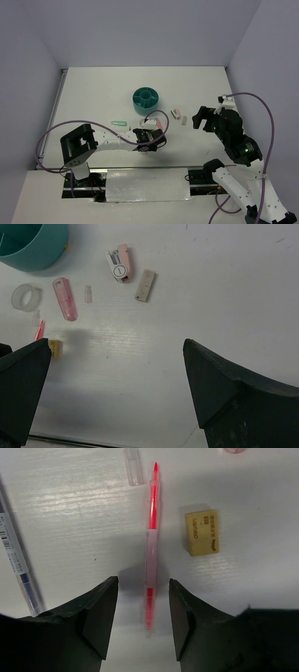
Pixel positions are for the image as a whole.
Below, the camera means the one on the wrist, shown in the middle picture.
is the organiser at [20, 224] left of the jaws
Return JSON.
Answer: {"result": true}
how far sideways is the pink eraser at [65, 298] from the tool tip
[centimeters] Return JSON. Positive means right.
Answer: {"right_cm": -10.4}
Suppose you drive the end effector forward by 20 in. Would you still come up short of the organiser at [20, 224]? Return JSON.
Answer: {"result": false}
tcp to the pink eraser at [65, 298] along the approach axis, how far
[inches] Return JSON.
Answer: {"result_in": 8.4}
